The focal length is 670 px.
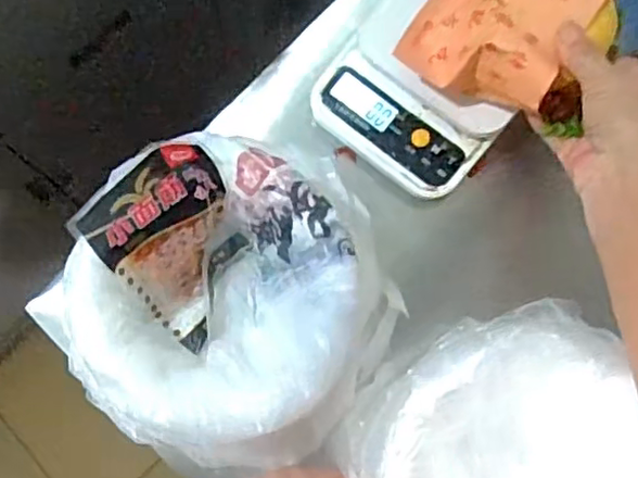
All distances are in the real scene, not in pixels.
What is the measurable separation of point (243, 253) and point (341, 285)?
9.5 centimetres

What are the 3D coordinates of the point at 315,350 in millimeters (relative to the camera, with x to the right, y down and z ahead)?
(-3, 68, 406)

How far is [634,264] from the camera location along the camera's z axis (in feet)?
1.305

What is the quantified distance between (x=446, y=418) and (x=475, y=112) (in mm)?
243

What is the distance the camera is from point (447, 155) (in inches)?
21.20

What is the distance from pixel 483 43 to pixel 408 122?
0.272 ft

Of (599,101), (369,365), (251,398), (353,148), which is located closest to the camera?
(251,398)

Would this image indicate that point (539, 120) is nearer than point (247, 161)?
No

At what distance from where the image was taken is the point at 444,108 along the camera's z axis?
541mm

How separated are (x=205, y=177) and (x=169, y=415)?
0.159 m

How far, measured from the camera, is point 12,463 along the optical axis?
1.269 m

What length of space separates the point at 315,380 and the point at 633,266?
0.612 ft

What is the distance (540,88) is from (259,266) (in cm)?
22.0

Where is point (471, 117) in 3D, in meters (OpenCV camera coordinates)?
(0.113, -0.090, 0.541)

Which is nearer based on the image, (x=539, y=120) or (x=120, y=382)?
(x=120, y=382)

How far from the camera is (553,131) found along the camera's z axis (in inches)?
19.90

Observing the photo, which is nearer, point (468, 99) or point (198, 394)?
point (198, 394)

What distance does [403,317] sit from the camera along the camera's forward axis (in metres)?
0.504

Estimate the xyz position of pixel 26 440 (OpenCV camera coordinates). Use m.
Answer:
(-0.602, 0.414, 1.278)

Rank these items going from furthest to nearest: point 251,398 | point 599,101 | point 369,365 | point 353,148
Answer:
1. point 353,148
2. point 369,365
3. point 599,101
4. point 251,398

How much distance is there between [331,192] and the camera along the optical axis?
0.493m

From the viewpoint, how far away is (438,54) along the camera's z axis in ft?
1.664

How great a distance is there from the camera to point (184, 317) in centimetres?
47.7
